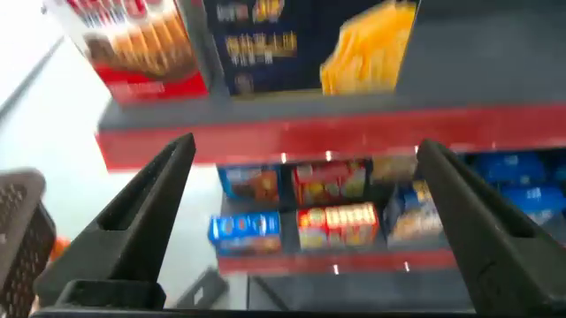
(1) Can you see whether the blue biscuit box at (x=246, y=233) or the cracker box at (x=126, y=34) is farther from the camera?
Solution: Comparing the cracker box at (x=126, y=34) and the blue biscuit box at (x=246, y=233), the more distant object is the blue biscuit box.
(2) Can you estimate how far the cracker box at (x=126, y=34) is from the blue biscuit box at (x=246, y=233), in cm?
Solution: Measured point to point, the blue biscuit box at (x=246, y=233) and the cracker box at (x=126, y=34) are 36.7 centimetres apart.
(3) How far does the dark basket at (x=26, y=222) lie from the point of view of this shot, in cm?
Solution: The distance from the camera to the dark basket at (x=26, y=222) is 28.2 centimetres.
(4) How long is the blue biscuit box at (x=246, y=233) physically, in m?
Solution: The real-world length of the blue biscuit box at (x=246, y=233) comes to approximately 0.127 metres.
